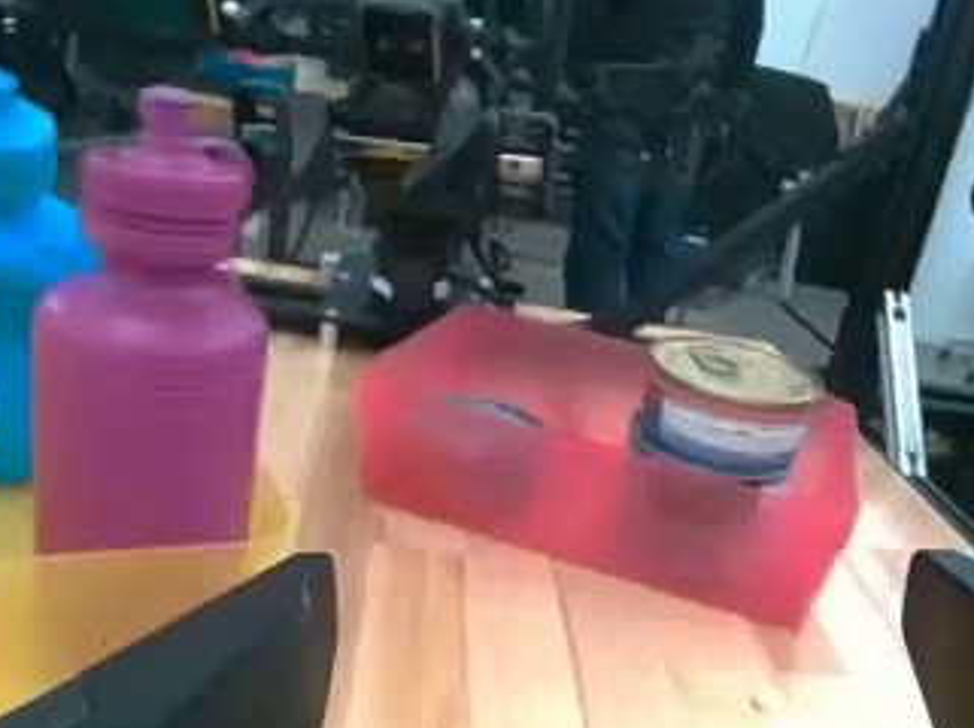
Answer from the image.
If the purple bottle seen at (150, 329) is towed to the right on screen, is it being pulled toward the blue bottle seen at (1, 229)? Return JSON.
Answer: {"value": "no"}
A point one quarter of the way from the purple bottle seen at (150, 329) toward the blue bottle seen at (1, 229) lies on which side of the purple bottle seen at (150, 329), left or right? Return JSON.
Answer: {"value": "left"}
